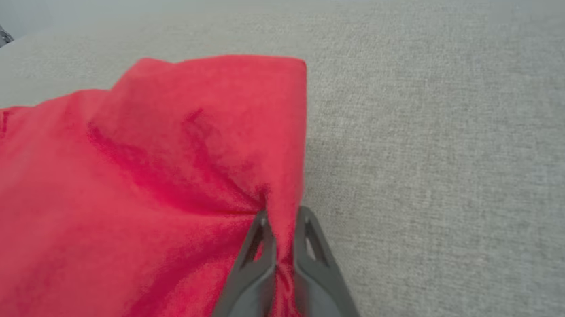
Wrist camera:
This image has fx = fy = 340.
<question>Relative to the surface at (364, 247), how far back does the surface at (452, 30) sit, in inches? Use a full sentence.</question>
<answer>The additional distance from the camera to the surface at (452, 30), beyond the surface at (364, 247), is 3.8 in.</answer>
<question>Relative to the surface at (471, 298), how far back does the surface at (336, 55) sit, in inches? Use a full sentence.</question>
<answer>The additional distance from the camera to the surface at (336, 55), beyond the surface at (471, 298), is 4.6 in.</answer>
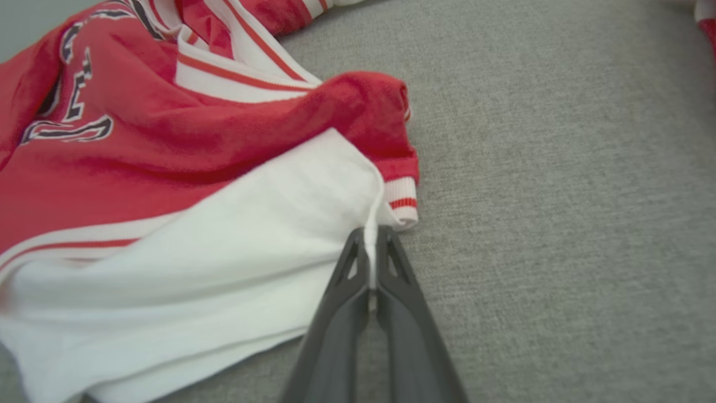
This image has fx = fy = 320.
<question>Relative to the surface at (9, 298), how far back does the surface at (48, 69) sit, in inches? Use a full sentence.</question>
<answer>The additional distance from the camera to the surface at (48, 69), beyond the surface at (9, 298), is 2.9 in.</answer>
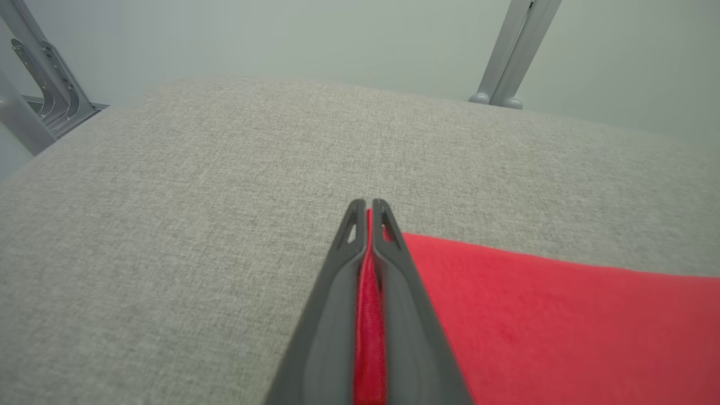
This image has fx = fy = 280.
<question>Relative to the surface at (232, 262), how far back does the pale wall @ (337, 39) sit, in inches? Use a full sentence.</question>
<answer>The additional distance from the camera to the pale wall @ (337, 39), beyond the surface at (232, 262), is 15.0 in.</answer>
